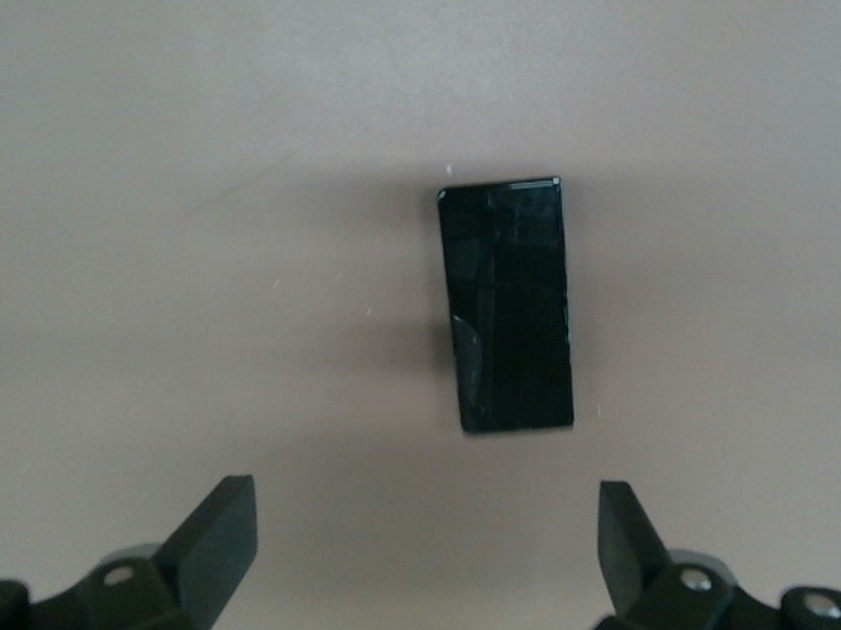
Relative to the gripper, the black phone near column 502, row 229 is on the right.
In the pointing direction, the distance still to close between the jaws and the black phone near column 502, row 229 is 6.9 in.
